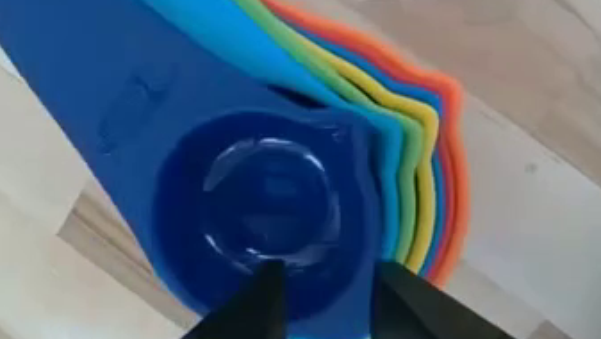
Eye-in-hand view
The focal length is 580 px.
Tell me how far into the scene the dark blue bowl at pixel [255, 211] sits, measured from the camera. Measure in millimetres. Leave out the unit.
126
the camera and the outer rims at pixel [419, 184] less than 200 mm apart? True or false?
true
Straight-line distance, the outer rims at pixel [419, 184] to the dark blue bowl at pixel [255, 211] in millimetres? Leave out the unit.
36
depth from camera for point [202, 330]
Measure in millimetres. Leave out the unit.
74
Assess if point [477, 193] is at a larger distance from the camera than point [16, 13]. True or false?
true
From the camera's point of view, which is nearer: point [509, 284] or point [107, 36]?
point [107, 36]
How far into the scene is point [354, 107], counting from the camera in millimetres? Leave out the unit.
115
